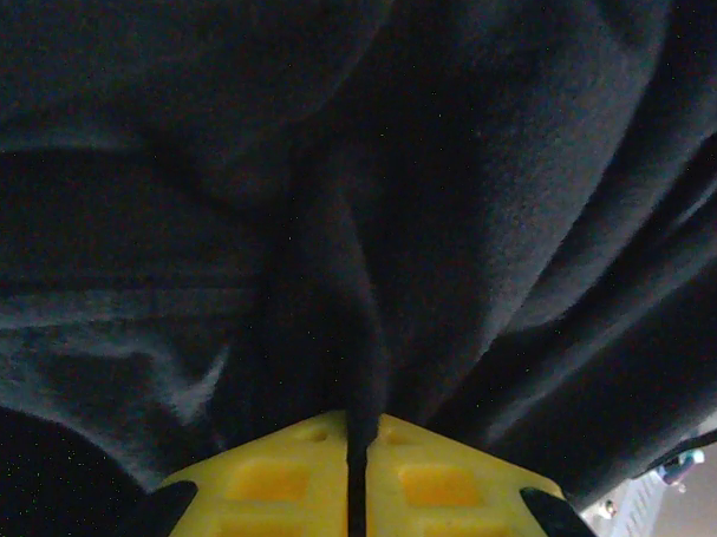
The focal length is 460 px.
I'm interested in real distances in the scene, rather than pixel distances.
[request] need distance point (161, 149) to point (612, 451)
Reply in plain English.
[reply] Straight-line distance, point (161, 149) to point (612, 451): 0.146 meters.
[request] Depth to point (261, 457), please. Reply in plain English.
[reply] Along the camera's viewing axis, point (261, 457) is 0.071 meters out.
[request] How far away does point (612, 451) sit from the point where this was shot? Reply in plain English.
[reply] Relative to the camera, point (612, 451) sits at a depth of 0.138 meters.
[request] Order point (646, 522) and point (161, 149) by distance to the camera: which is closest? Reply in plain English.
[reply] Of point (646, 522) and point (161, 149), the camera is closer to point (161, 149).
